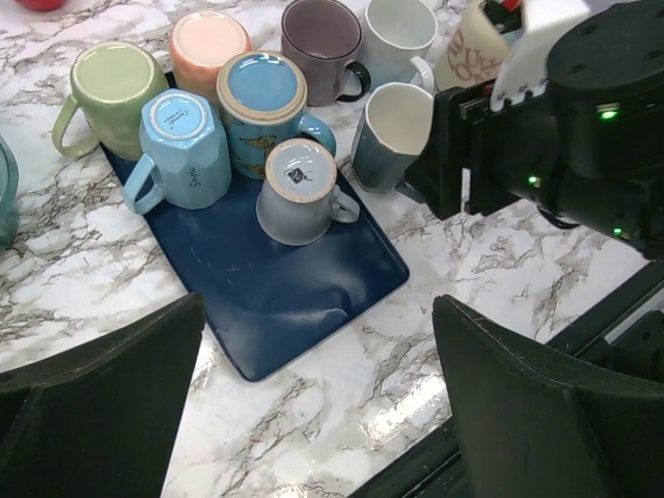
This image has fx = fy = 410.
(1) How far left or right should I steer the arm to line up with the small handle at <84, 147> in centimetres?
Solution: left: 26.1cm
(2) If we only count the gripper's forward direction, how far is the small handle at <84, 147> from the fingertips in centimetres?
Solution: 28.2cm
(3) Sideways adjustment for the butterfly-printed blue mug at <261, 87> in centimetres?
Solution: left: 6.1cm
(4) How far does the camera sit from the butterfly-printed blue mug at <261, 87> in centimetres?
Solution: 37.3cm
